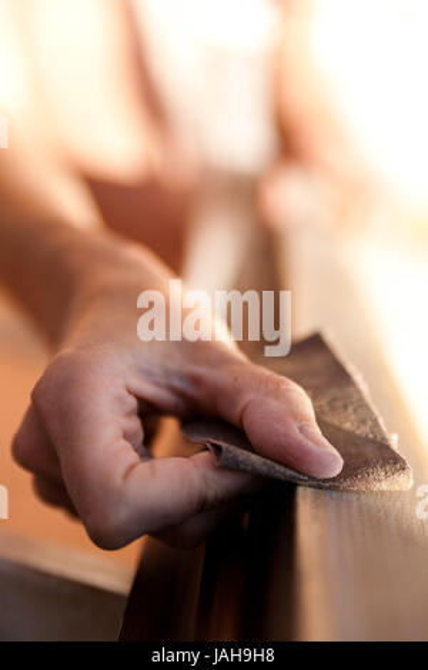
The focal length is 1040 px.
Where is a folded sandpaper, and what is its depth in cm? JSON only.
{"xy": [333, 421], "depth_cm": 44.9}
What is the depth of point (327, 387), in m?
0.478
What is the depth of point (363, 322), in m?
0.586
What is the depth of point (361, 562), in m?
0.364
